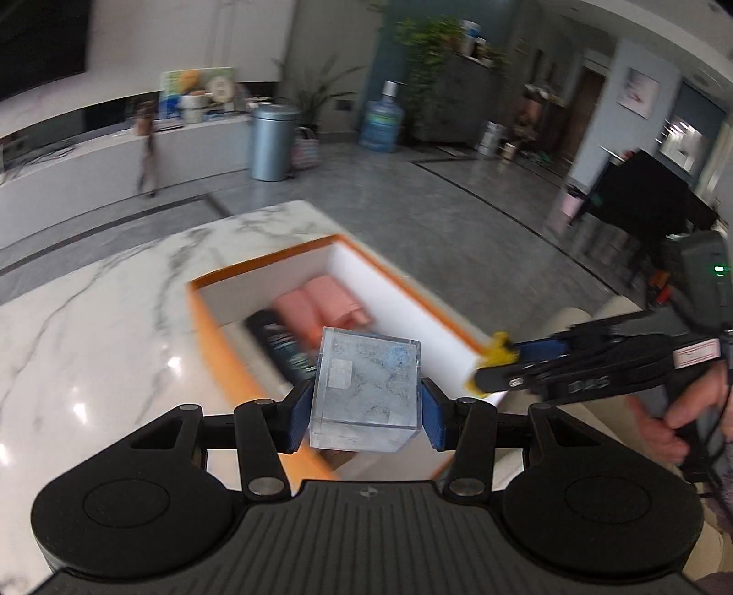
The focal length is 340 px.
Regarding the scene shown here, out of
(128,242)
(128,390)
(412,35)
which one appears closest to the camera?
(128,390)

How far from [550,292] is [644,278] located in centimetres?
115.8

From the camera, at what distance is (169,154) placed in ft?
4.426

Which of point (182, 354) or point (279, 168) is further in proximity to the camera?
point (279, 168)

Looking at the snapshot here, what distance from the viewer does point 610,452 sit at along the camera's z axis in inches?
2.49

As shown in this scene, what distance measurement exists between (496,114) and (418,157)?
110.4cm

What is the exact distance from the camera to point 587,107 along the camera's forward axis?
297.9cm

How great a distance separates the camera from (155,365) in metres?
0.371

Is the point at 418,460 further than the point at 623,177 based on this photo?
No

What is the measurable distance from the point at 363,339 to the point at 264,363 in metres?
0.273

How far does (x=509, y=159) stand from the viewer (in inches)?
118.31

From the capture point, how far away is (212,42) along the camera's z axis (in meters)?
1.175

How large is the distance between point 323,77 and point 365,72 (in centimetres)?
31.9

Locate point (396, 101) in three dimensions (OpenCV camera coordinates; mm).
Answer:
(182, -1531, 2129)

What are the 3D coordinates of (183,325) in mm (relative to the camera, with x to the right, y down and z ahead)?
(-257, 15, 427)

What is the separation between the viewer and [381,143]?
2.167 m

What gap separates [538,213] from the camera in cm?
218.0
